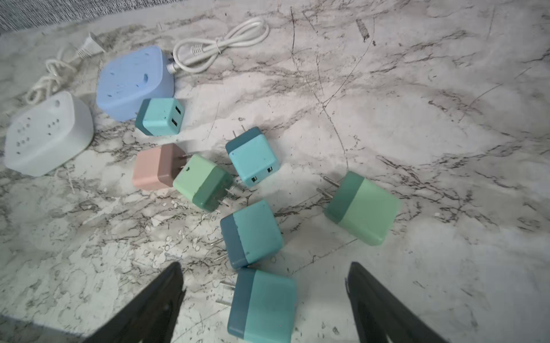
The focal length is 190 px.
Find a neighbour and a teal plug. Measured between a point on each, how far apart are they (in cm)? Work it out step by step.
Neighbour: at (251, 234), depth ≈ 15.8 cm
Teal plug: at (261, 306), depth ≈ 13.8 cm
Offset in the image plane ≈ 4.3 cm
Depth offset = 15.8 − 13.8 = 2.0 cm
Straight-line distance = √(offset in the image plane² + depth offset²) = √(4.3² + 2.0²) = 4.7 cm
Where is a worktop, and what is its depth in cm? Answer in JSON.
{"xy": [446, 149], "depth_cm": 18.4}
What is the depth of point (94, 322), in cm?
17.8
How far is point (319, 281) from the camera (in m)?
0.16
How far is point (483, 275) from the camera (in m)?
0.14
